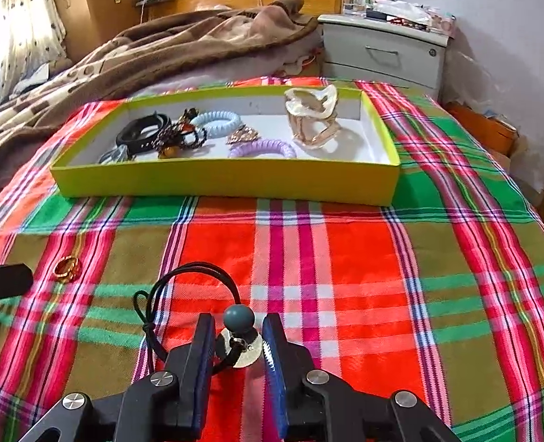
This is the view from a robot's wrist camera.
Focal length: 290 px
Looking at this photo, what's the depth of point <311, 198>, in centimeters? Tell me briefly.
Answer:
From where the picture was taken, point <311, 198> is about 19.3 centimeters away.
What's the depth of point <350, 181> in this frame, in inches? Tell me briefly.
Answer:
In camera coordinates, point <350, 181> has a depth of 7.0 inches.
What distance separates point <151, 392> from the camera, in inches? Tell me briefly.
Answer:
Relative to the camera, point <151, 392> sits at a depth of 2.4 inches.
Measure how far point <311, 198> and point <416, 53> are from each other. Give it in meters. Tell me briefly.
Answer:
The distance from point <311, 198> to point <416, 53> is 0.778 meters.
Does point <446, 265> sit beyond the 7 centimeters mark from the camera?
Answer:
yes
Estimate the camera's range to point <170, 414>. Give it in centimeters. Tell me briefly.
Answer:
The distance from the camera to point <170, 414> is 5.8 centimeters.
